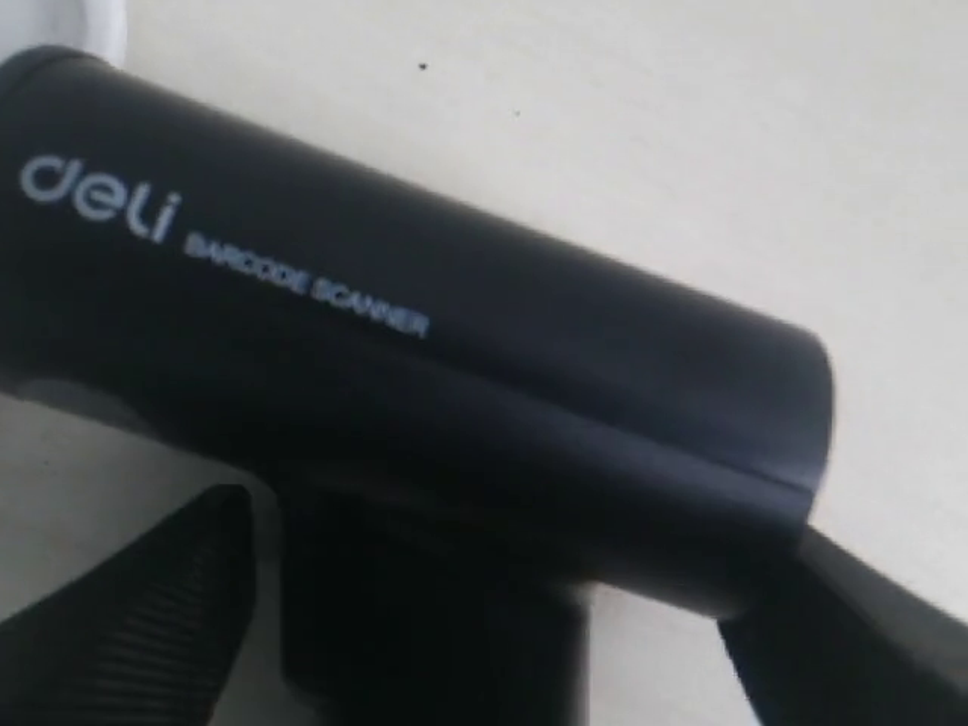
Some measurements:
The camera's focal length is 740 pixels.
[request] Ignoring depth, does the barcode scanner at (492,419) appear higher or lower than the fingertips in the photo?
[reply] higher
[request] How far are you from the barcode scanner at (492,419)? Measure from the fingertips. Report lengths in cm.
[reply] 5.0cm
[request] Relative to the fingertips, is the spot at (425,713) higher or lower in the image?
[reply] lower
